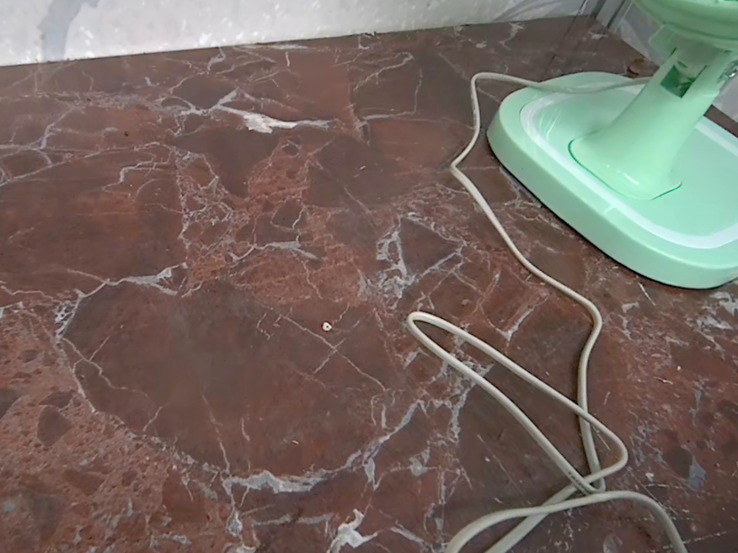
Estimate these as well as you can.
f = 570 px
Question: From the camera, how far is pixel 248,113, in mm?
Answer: Roughly 417 millimeters

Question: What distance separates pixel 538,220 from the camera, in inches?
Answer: Roughly 16.8 inches

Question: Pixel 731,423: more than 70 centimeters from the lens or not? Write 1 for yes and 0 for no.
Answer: 0

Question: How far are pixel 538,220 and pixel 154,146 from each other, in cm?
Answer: Roughly 26.6 centimeters

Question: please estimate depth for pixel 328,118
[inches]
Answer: Roughly 17.3 inches

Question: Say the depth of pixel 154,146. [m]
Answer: Roughly 0.363 meters

